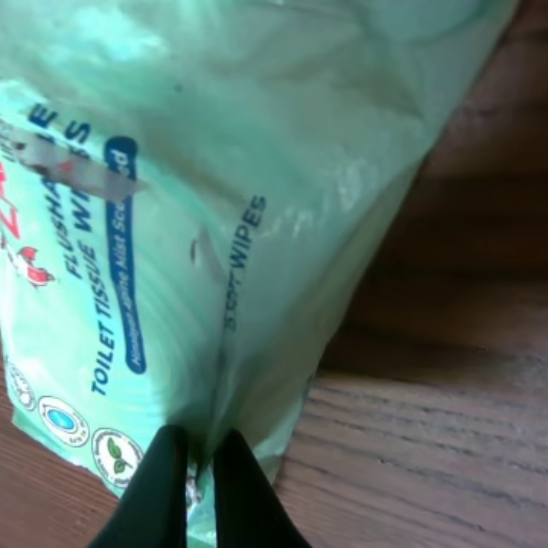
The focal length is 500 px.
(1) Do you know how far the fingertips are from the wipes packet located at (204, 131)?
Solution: 60 mm
